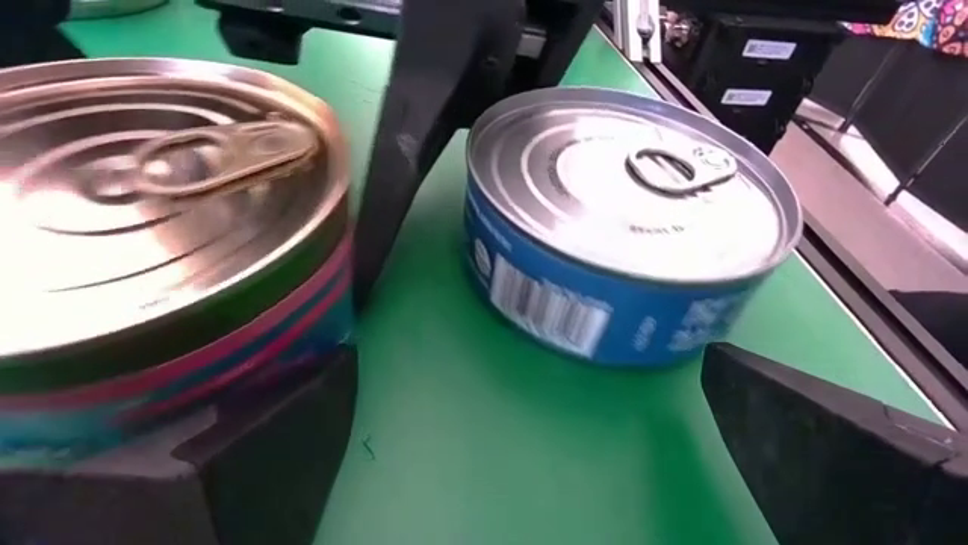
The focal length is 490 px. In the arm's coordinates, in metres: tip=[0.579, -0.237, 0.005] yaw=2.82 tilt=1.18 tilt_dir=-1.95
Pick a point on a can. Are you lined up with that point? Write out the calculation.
Can: pixel (586, 279)
Spot straight below the gripper: (527, 380)
Gap right in the image ~ 0.007 m
Gap up in the image ~ 0.004 m
Image right, in the arm's axes = (cos(yaw), sin(yaw)) = (cos(2.82), sin(2.82)) = (-0.949, 0.316)
Image up, in the arm's axes = (-sin(yaw), cos(yaw)) = (-0.316, -0.949)
Move = gap right * image right + gap up * image up = 0.007 * (-0.949, 0.316) + 0.004 * (-0.316, -0.949) = (-0.008, -0.002) m
New position = tip + move = (0.579, -0.237) + (-0.008, -0.002) = (0.571, -0.239) m
Length of the move = sqrt((-0.008)**2 + (-0.002)**2) = 0.008 m
Lined up (within 0.02 m)? 0.008 < 0.02, so yes
